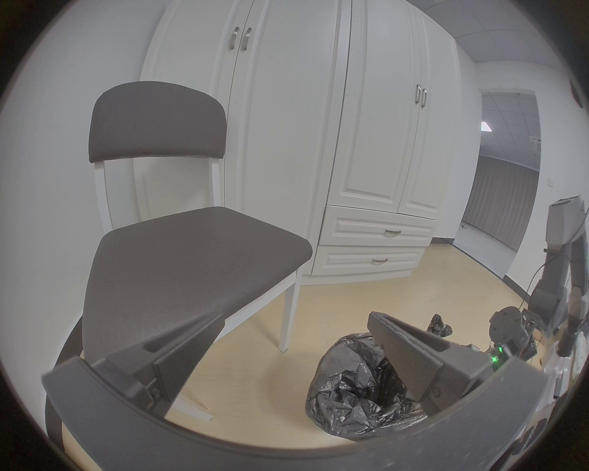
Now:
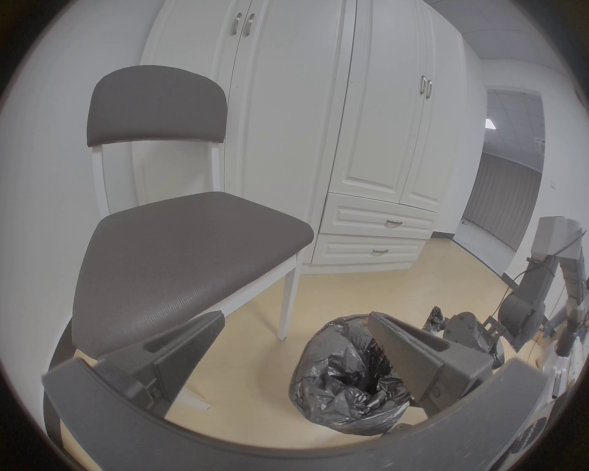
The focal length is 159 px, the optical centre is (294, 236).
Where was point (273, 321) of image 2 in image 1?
[275, 333]
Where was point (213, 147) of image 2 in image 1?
[213, 162]
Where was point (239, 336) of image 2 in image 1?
[241, 349]
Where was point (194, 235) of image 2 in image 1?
[197, 254]
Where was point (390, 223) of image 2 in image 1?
[389, 232]
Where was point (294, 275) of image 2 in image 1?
[295, 288]
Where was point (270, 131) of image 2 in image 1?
[268, 146]
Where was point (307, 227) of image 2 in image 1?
[306, 244]
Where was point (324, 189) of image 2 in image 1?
[322, 202]
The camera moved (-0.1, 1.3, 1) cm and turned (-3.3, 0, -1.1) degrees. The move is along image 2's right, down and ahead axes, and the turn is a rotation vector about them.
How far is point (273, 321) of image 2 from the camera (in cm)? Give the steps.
In image 1: (275, 333)
Lens distortion: too large to triangulate
Depth: about 56.1 cm
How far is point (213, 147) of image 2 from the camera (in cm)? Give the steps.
In image 1: (213, 162)
Lens distortion: too large to triangulate
Depth: about 42.1 cm
